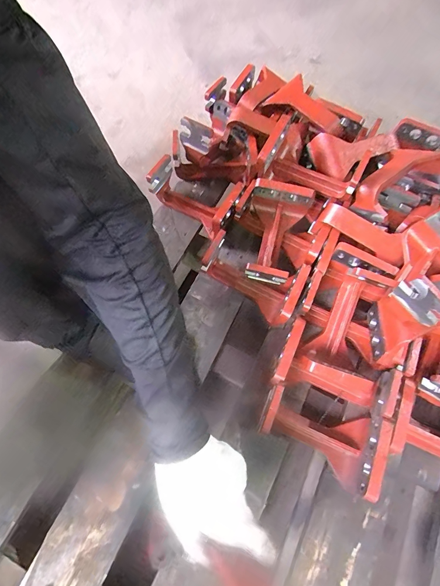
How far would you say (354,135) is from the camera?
0.701m

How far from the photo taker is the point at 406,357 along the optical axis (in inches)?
19.35

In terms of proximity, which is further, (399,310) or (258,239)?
(258,239)

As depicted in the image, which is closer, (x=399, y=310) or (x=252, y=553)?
(x=252, y=553)

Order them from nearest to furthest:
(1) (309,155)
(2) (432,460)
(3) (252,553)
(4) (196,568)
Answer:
(3) (252,553) < (4) (196,568) < (2) (432,460) < (1) (309,155)

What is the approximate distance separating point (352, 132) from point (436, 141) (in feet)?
0.521

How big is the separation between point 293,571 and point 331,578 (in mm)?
51

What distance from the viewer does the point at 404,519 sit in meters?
0.567

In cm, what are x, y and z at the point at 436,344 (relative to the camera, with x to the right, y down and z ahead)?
(33.9, 8.1, 51.1)

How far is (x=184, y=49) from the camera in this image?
1.174 m

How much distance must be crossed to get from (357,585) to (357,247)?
0.481 m

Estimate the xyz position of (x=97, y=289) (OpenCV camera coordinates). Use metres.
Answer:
(-0.111, -0.003, 0.297)

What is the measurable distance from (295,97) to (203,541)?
802mm

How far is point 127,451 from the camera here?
1.680 ft

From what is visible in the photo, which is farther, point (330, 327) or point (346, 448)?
point (330, 327)

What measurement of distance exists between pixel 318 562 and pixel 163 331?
411mm

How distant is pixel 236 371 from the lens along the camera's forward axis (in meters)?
0.581

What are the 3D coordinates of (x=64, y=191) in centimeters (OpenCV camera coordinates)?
(-10.4, -6.8, 21.9)

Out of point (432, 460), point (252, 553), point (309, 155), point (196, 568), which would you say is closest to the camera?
point (252, 553)

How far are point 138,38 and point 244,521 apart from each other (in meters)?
1.629

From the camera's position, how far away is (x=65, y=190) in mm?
219

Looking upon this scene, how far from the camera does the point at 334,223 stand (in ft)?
1.817

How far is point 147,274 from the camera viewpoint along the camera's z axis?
11.33 inches
